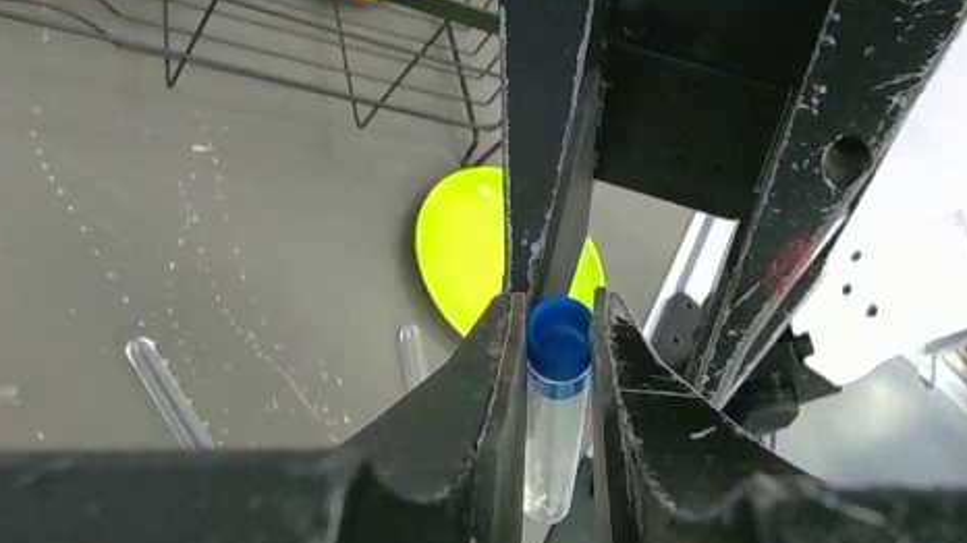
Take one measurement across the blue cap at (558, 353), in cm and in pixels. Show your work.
Actual size ≈ 1.7 cm
Edges: (558, 297), (558, 398)
Size in pixels = 398 − 297 = 101 px
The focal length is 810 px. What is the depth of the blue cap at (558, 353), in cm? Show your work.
Distance = focal length × actual size / size in pixels = 810 × 1.7 / 101 = 13.6 cm
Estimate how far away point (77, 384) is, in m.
0.388
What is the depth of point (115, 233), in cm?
43.4
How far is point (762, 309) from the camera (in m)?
0.148
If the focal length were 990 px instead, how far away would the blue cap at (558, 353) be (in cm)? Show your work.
Distance = focal length × actual size / size in pixels = 990 × 1.7 / 101 = 16.7 cm
